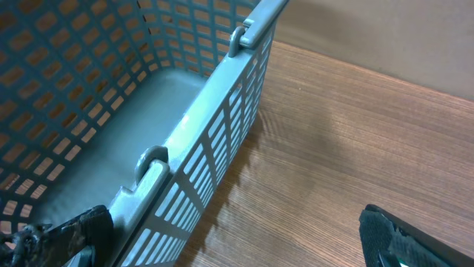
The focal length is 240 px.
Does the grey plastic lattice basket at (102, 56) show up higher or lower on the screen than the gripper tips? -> Higher.
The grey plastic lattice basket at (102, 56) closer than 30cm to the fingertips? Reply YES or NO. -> NO.
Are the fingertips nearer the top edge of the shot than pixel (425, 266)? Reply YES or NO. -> YES.
